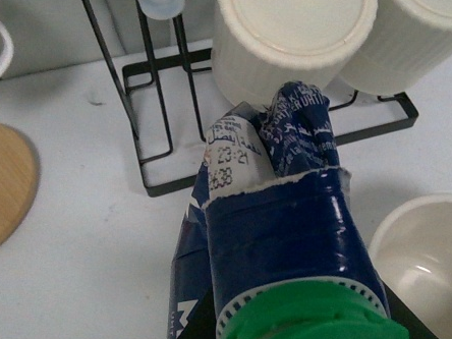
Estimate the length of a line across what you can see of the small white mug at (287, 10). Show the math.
Real size: about 7.3 cm
Edges: (216, 10), (375, 10)
Apparent size = 375 - 216 = 159 px
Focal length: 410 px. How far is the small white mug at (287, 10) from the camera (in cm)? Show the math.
Distance from the camera = focal length * real size / apparent size = 410 * 7.3 / 159 = 18.8 cm
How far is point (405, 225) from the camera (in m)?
0.215
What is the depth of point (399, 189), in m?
0.307
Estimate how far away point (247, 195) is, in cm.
6.2
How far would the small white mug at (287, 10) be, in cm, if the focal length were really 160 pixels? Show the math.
Distance from the camera = focal length * real size / apparent size = 160 * 7.3 / 159 = 7.3 cm
